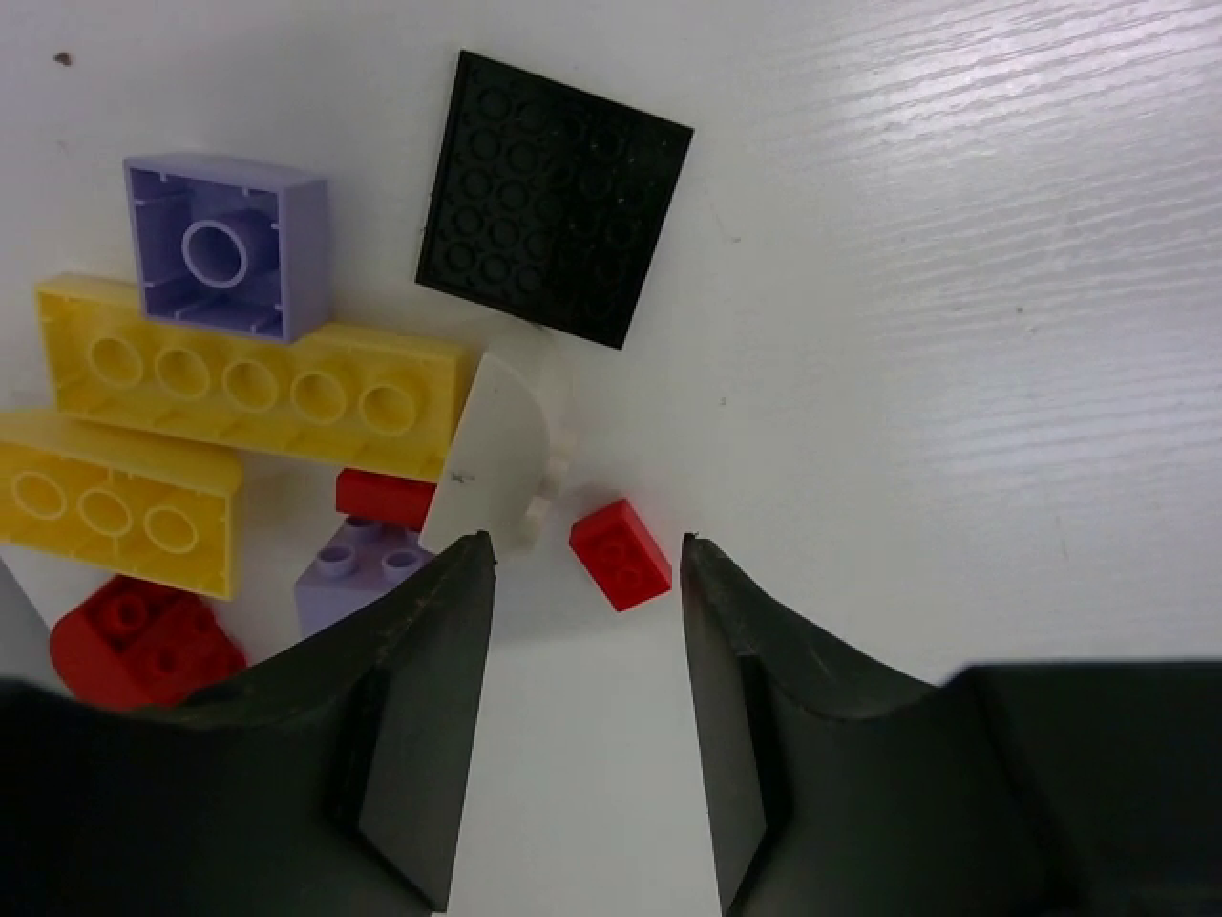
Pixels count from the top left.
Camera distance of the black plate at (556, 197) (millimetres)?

152 millimetres.

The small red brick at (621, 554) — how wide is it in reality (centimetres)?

1.8 centimetres.

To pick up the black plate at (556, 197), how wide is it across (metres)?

0.048 metres.

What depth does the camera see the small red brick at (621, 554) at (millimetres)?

182 millimetres.

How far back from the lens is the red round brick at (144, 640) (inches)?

7.5 inches.

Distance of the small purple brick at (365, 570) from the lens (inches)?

6.9 inches.

